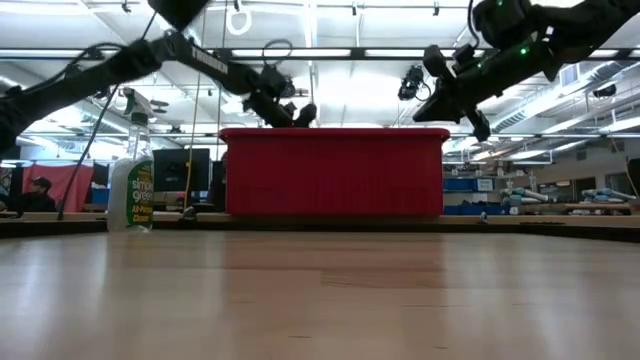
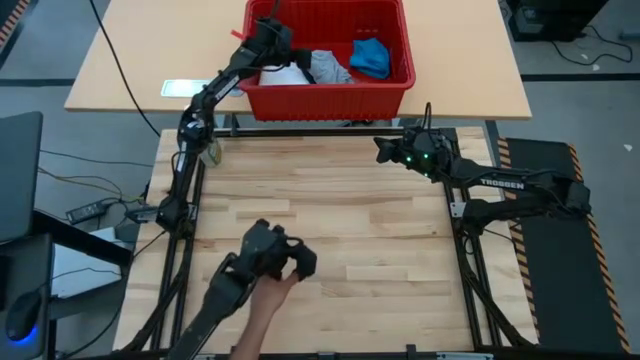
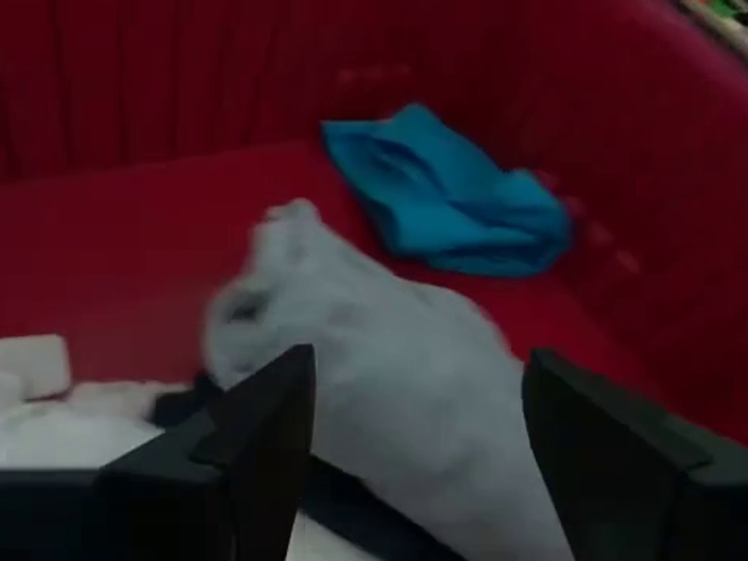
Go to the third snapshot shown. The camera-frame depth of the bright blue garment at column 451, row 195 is 38.2 centimetres.
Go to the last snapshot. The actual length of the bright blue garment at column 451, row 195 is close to 22.1 centimetres.
